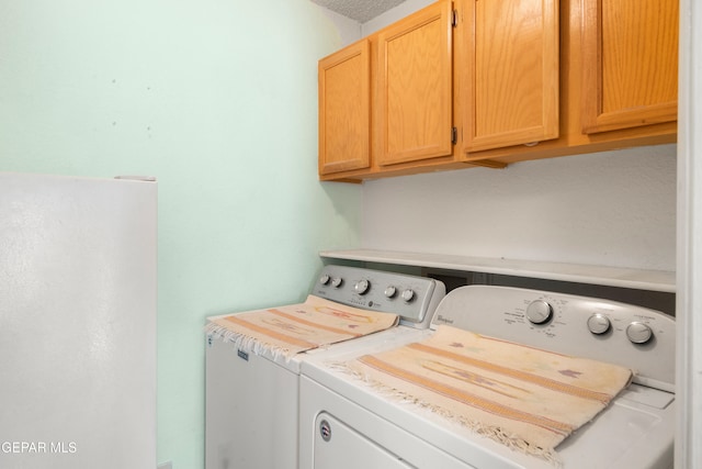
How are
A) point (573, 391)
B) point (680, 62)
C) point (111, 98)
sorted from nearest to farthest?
point (680, 62) → point (573, 391) → point (111, 98)

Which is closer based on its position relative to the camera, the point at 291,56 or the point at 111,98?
the point at 111,98

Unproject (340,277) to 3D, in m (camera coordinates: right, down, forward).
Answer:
(-0.05, 0.20, 1.79)

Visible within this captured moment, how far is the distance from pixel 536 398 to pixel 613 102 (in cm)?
79

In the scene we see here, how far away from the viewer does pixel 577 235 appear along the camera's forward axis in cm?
135

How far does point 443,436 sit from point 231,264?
1.23m

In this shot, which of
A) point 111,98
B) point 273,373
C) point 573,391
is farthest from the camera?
point 111,98

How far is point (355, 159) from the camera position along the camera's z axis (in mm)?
1720

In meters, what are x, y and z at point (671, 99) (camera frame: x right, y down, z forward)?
(0.77, -0.32, 0.90)

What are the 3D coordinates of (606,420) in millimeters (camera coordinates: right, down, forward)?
(521, 379, 769)

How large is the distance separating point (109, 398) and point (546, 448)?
94 cm

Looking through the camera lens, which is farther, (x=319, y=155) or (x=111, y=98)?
(x=319, y=155)

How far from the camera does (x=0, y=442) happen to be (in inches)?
30.5

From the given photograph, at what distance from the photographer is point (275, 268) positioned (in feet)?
5.98

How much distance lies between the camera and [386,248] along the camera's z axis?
2.02m

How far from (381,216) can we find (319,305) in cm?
62

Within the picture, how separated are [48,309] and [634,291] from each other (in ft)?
5.36

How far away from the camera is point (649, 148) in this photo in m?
1.19

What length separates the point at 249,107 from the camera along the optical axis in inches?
67.9

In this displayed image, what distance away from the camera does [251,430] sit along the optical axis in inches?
49.0

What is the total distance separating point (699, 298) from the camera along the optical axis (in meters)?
0.38

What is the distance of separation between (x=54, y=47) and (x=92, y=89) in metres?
0.16
